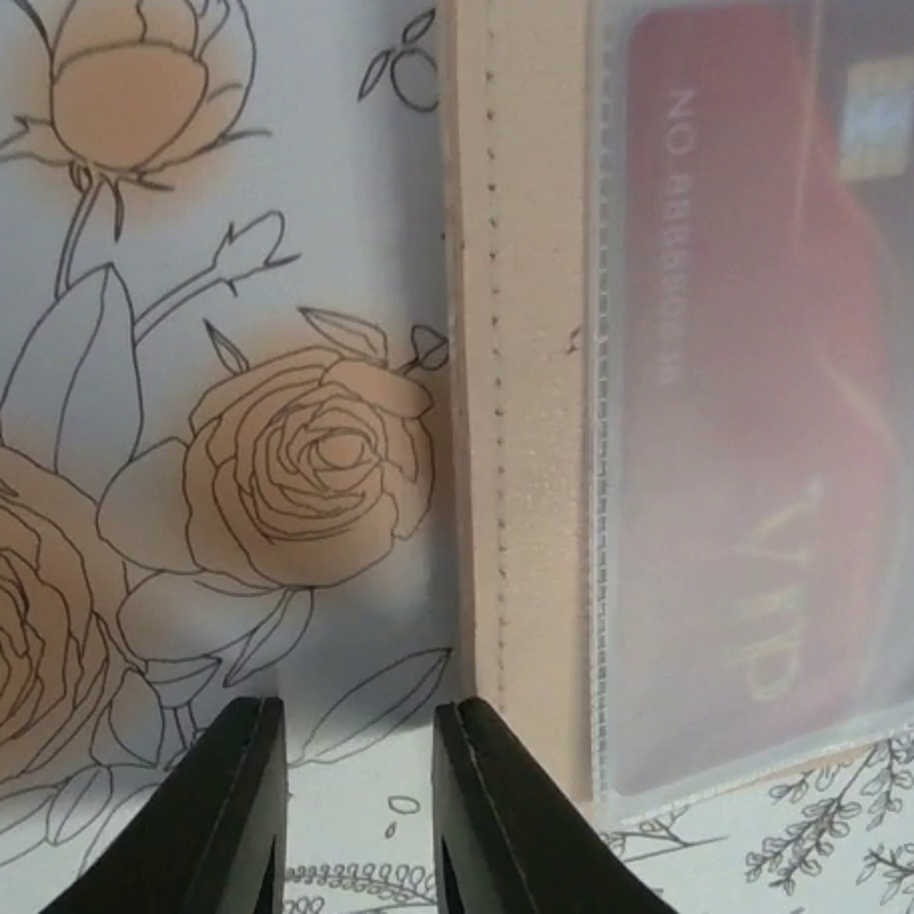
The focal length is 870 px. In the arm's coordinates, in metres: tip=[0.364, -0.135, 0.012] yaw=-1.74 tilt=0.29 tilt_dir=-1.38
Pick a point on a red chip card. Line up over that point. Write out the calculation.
Red chip card: pixel (834, 187)
Going straight down, the gripper lands at: (352, 718)
Error right in the picture ≈ 0.050 m
Error up in the picture ≈ 0.057 m
Picture right, in the arm's axes = (cos(yaw), sin(yaw)) = (cos(-1.74), sin(-1.74)) = (-0.168, -0.986)
Picture up, in the arm's axes = (-sin(yaw), cos(yaw)) = (0.986, -0.168)
Move = error right · picture right + error up · picture up = 0.050 · (-0.168, -0.986) + 0.057 · (0.986, -0.168) = (0.048, -0.059) m
New position = tip + move = (0.364, -0.135) + (0.048, -0.059) = (0.412, -0.194) m
Length of the move = √(0.048² + (-0.059)²) = 0.076 m
Lined up already (within 0.02 m)? 0.076 ≥ 0.02, so no
